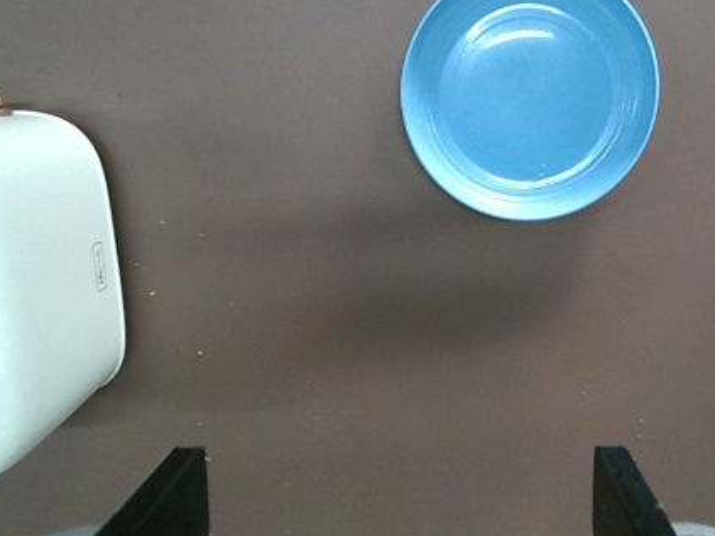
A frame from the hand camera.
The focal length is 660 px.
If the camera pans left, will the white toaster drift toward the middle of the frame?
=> yes
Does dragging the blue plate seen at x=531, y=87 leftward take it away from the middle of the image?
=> no
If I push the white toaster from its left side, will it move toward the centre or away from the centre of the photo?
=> toward the centre
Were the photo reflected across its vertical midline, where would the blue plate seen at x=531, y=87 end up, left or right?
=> left
